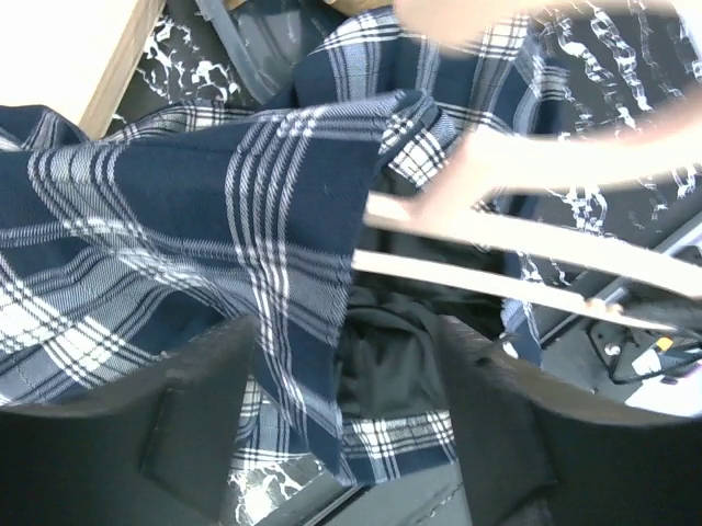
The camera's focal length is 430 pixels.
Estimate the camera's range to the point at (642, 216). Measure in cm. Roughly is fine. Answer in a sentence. The estimated depth of the point at (642, 216) from the camera is 53 cm.
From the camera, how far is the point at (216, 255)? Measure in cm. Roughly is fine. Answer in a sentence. The camera is separated from the point at (216, 255) by 18 cm.
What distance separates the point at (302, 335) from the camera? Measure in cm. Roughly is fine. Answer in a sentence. The point at (302, 335) sits 19 cm from the camera.
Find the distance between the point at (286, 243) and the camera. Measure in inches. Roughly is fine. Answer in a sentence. From the viewpoint of this photo, the point at (286, 243) is 7 in away.
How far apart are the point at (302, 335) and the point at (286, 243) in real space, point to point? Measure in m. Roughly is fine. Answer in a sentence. The point at (302, 335) and the point at (286, 243) sit about 0.05 m from each other.
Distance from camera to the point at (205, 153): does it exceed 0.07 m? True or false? true
